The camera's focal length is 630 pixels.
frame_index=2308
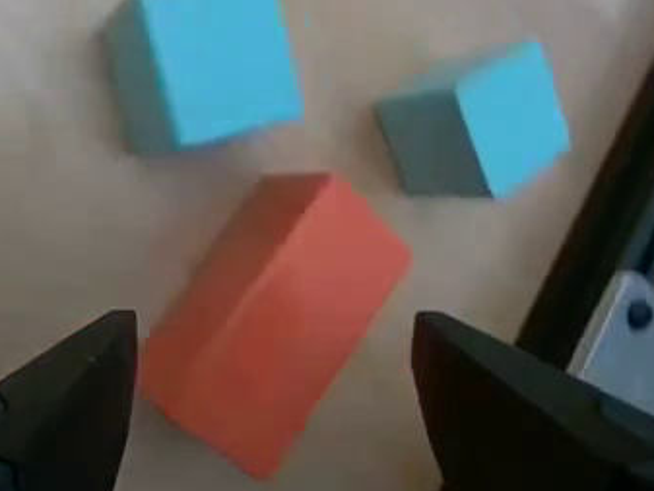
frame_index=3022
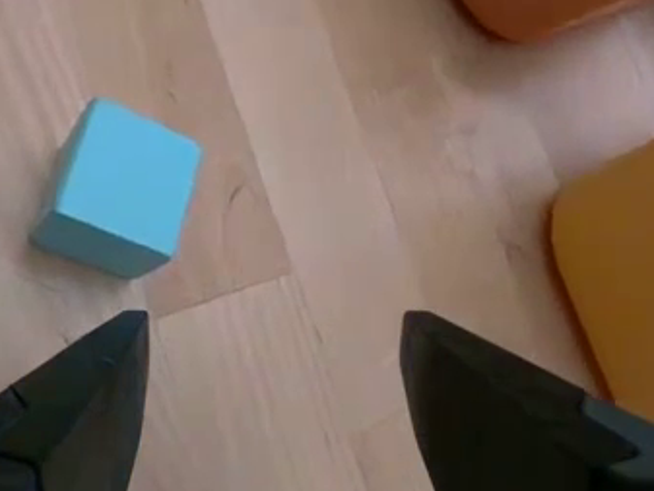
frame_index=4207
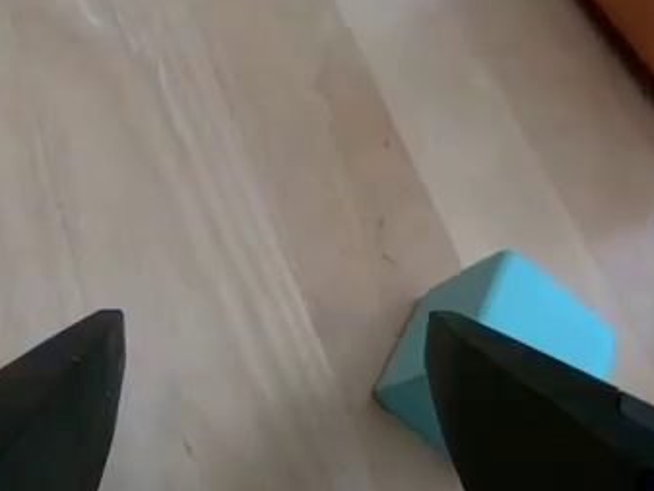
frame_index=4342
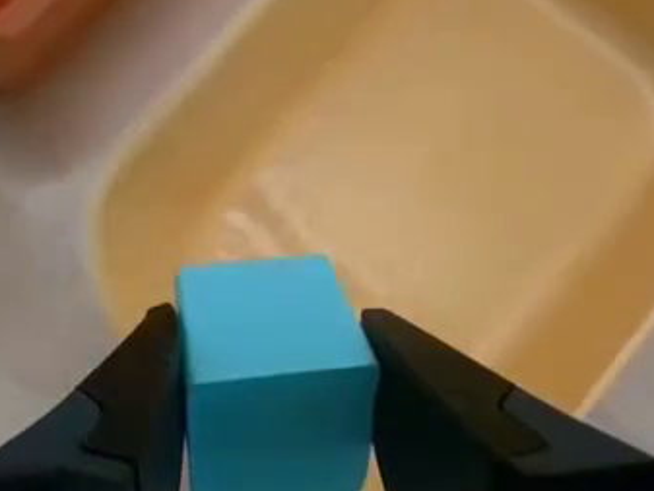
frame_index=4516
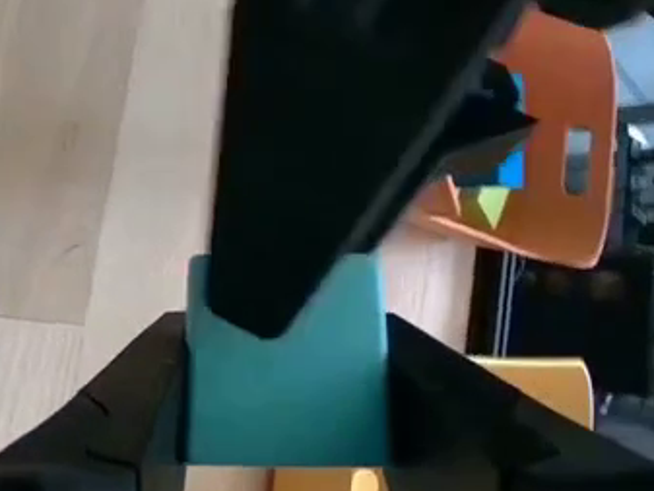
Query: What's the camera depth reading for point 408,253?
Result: About 0.398 m from the camera.
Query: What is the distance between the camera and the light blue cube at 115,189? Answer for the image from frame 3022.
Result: Approximately 0.135 m.
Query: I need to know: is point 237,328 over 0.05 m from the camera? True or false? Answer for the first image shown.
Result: True
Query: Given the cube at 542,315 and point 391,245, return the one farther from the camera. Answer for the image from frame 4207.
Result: The more distant is point 391,245.
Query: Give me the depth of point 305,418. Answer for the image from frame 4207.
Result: The depth is 0.129 m.
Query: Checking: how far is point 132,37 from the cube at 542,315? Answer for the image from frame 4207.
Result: I'd say 0.110 m.
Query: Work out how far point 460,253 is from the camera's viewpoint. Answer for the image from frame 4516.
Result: It's about 0.449 m away.
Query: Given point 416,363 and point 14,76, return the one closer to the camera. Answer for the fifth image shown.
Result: point 416,363
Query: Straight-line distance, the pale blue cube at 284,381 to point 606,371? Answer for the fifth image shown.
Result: I get 2.367 m.
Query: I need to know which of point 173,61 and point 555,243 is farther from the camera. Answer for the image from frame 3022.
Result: Point 555,243 is more distant.
